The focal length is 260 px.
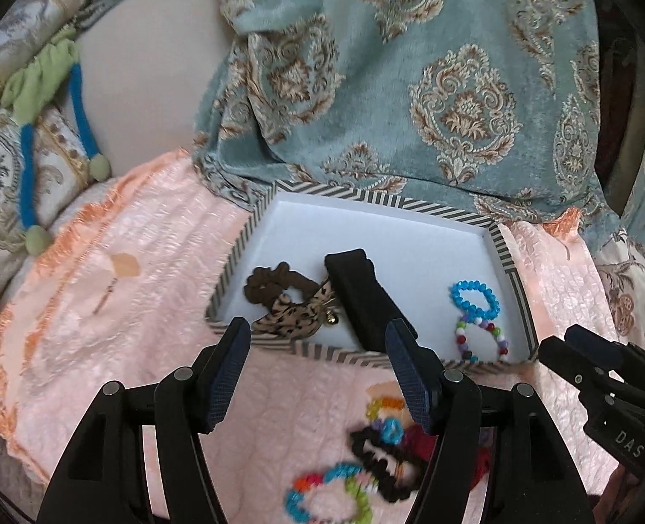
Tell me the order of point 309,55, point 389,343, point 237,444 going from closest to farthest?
point 389,343 < point 237,444 < point 309,55

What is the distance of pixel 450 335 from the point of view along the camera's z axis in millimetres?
241

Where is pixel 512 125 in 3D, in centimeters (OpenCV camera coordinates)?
(33.9, -24.2, 32.9)

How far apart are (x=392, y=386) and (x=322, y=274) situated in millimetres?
140

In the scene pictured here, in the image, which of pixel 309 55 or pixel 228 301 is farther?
pixel 309 55

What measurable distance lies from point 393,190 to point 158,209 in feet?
1.228

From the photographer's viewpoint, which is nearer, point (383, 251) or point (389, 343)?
point (389, 343)

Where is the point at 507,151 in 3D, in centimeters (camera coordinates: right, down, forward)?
(33.2, -19.6, 35.6)

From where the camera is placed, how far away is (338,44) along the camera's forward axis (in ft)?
0.977

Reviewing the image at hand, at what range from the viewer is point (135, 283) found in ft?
0.872

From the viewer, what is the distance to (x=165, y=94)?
1.300 feet

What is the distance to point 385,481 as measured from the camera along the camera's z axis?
0.458ft

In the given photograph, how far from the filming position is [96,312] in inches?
8.92

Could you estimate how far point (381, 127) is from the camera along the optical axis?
380 millimetres

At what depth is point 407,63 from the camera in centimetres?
32.4

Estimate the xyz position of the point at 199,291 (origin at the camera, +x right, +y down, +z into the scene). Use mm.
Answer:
(-132, 32, 260)

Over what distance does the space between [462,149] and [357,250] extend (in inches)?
11.68

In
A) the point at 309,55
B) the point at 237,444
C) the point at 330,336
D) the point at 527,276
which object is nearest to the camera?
the point at 237,444

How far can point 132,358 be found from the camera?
180mm

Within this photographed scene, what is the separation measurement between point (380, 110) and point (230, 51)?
0.905 feet

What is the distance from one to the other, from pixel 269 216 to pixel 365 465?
0.303m

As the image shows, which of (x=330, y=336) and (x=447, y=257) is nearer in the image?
(x=330, y=336)

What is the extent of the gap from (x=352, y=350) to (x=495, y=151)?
1.378 feet
